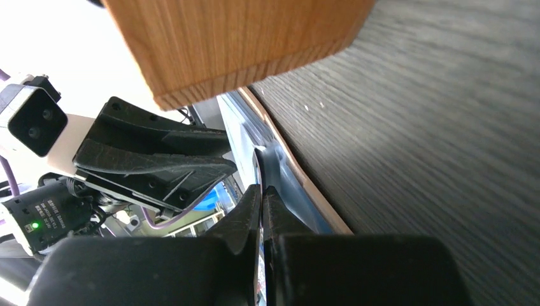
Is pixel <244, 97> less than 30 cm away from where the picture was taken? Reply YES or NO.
YES
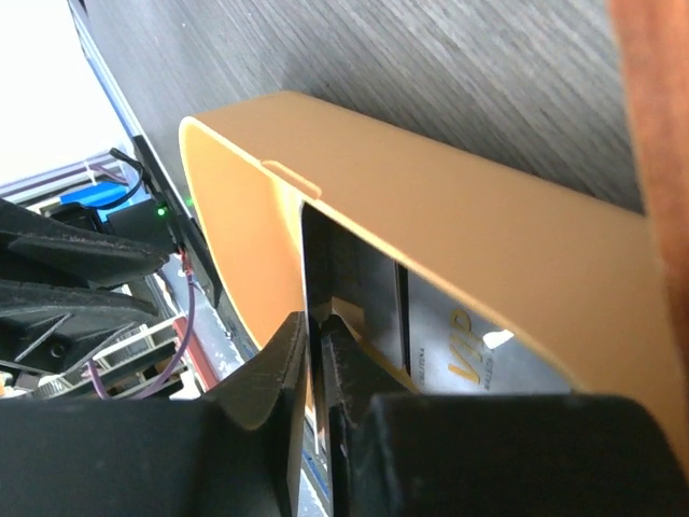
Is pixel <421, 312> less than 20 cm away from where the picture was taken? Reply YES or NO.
YES
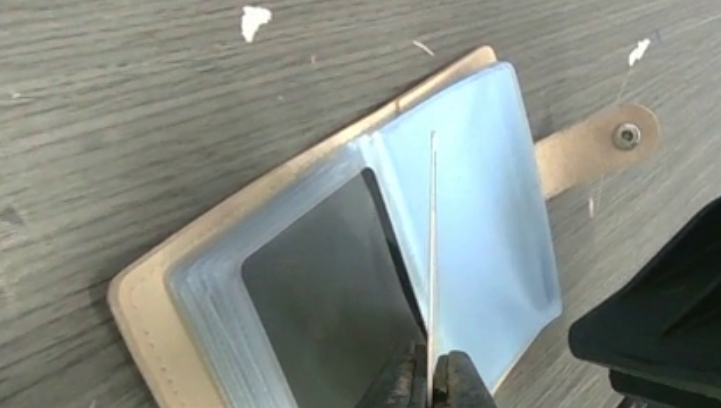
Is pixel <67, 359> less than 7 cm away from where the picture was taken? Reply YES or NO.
NO
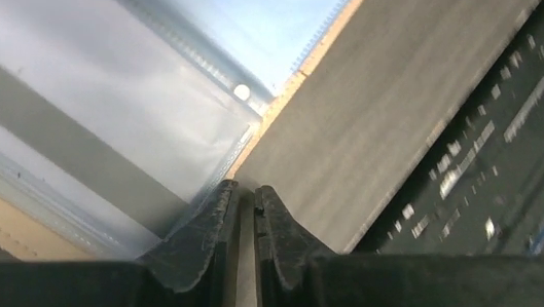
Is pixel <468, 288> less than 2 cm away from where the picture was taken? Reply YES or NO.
NO
